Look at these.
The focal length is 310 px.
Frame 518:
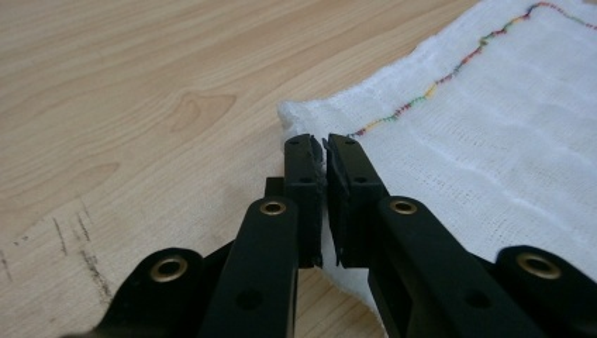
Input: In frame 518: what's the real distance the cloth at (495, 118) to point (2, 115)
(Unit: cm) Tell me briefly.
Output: Somewhere around 25.8 cm.
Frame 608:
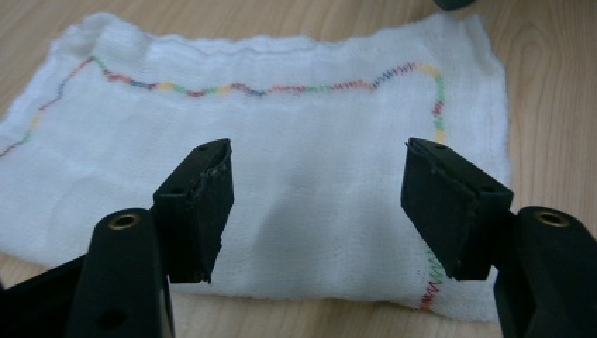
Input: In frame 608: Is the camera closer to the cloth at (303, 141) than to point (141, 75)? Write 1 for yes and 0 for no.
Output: 1
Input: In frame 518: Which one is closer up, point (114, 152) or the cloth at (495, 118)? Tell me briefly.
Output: Looks like point (114, 152).
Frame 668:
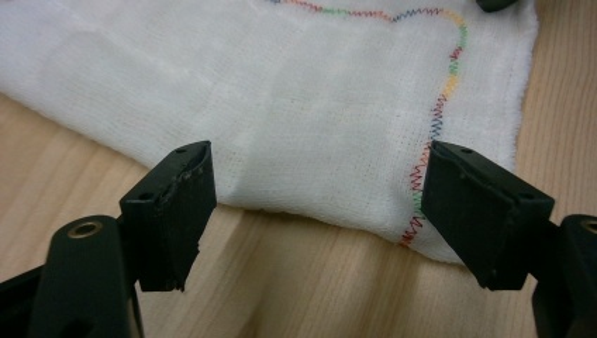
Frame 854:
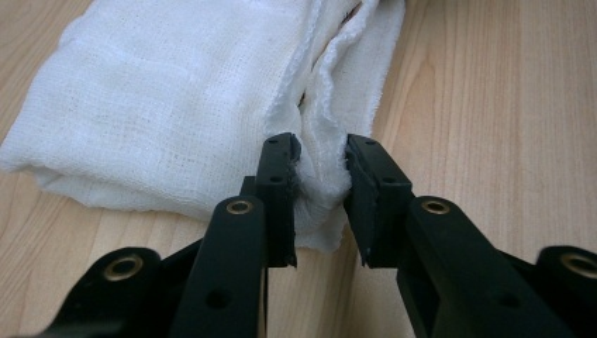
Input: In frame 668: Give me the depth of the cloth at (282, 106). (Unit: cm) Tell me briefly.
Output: Estimated at 14.0 cm.
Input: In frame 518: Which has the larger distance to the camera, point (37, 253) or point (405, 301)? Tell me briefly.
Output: That's point (37, 253).
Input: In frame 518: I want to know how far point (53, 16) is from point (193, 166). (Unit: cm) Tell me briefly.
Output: approx 14.2 cm
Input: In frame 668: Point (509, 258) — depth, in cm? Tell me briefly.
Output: Maybe 7.0 cm.
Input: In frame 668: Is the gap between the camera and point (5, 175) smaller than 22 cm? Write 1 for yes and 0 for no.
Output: 1
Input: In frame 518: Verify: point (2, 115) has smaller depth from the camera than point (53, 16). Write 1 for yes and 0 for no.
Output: 1
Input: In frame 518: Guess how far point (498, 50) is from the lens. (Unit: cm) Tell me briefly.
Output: Somewhere near 19.9 cm.
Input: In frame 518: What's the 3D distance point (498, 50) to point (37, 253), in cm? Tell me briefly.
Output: My estimate is 27.3 cm.
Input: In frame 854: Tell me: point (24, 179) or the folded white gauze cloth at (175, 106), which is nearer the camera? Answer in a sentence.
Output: The closer one is the folded white gauze cloth at (175, 106).
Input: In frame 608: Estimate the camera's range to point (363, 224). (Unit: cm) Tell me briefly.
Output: 13.4 cm from the camera.
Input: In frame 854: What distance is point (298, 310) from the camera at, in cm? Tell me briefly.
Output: Approximately 10.5 cm.
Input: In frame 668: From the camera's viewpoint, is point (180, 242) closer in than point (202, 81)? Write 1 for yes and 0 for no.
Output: 1
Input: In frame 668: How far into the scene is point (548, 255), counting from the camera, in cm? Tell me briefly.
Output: The depth is 6.7 cm.
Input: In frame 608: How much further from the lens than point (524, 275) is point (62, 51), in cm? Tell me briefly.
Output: Point (62, 51) is 14.5 cm farther back.
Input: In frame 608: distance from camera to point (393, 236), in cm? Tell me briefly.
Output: Roughly 13.2 cm from the viewpoint.
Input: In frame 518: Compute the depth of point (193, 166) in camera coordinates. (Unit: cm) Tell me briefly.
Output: It's about 14.4 cm away.
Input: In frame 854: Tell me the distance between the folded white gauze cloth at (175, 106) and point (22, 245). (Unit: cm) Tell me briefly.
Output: Looks like 9.1 cm.
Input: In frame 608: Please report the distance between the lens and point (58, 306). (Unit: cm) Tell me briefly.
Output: Roughly 6.3 cm.
